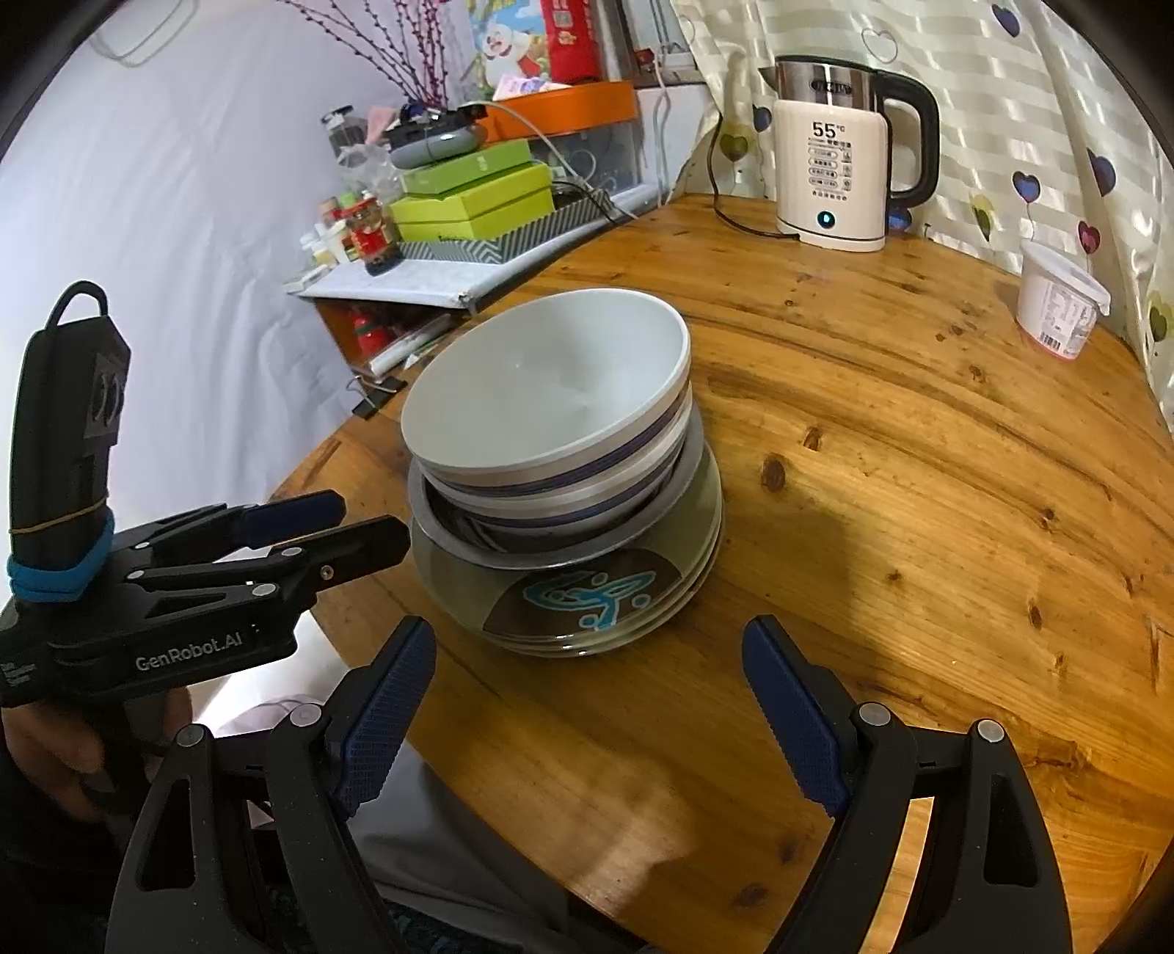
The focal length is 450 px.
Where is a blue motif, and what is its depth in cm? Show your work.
Location: (552, 594)
Endpoints: (527, 601), (651, 601)
Size in the image = 651 - 527 = 124 px
True size ≈ 4.9 cm
Distance = focal length × true size / size in the image = 450 × 4.9 / 124 = 17.8 cm
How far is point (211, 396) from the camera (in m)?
0.790
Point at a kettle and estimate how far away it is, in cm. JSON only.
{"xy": [837, 153], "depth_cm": 31.4}
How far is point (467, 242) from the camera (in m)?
0.521
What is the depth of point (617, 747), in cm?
16.2
